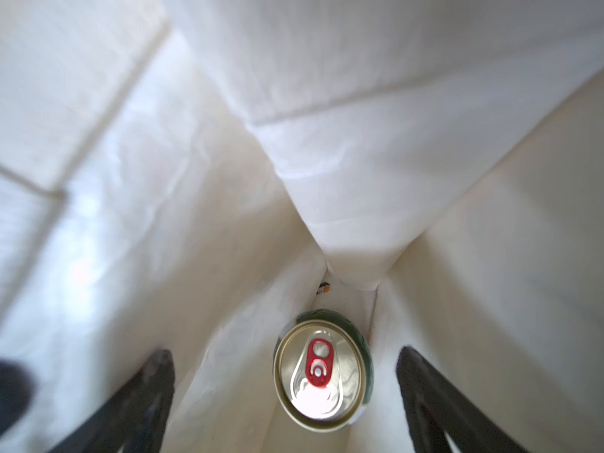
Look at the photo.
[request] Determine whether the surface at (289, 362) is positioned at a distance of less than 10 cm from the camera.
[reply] No
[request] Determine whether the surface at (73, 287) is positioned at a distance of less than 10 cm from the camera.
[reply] Yes
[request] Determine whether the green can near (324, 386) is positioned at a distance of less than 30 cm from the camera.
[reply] Yes
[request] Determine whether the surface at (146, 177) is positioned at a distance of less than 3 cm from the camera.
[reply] No
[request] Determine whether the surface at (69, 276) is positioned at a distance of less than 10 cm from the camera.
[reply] Yes
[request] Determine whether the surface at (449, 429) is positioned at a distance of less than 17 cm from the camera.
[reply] Yes
